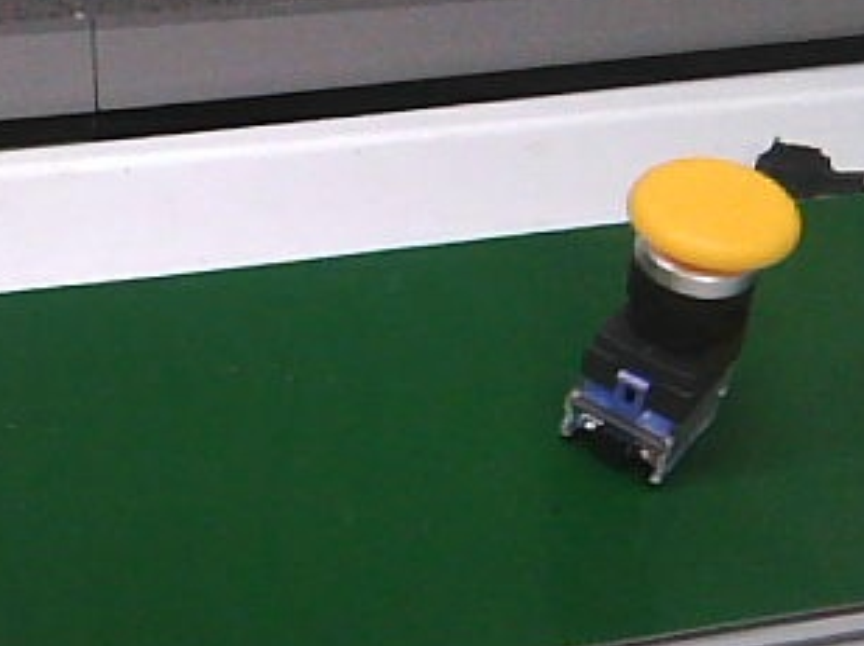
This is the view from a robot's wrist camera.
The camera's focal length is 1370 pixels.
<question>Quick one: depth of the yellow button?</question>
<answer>29.8 cm</answer>
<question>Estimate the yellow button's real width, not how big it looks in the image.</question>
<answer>3.6 cm</answer>
